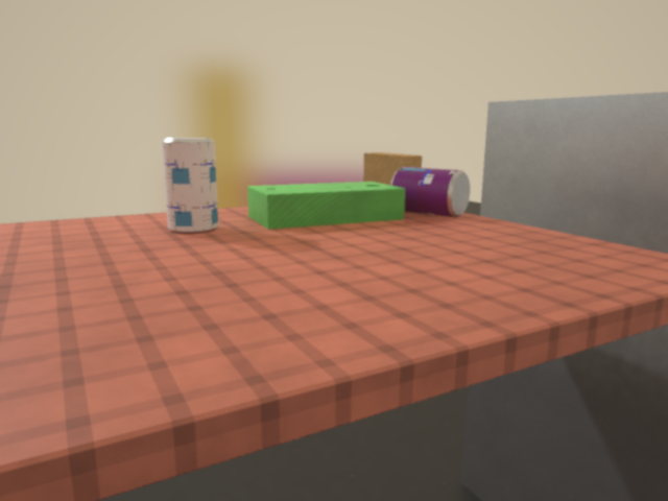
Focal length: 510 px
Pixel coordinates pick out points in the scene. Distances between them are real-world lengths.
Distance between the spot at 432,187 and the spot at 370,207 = 10.8 centimeters
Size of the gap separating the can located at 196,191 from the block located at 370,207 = 6.2 centimeters
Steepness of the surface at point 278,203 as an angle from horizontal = 90 degrees
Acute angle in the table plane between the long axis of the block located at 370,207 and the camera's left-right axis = 23 degrees
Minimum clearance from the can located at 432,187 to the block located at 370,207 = 0.9 centimeters
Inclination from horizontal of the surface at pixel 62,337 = 0 degrees
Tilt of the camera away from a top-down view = 77 degrees
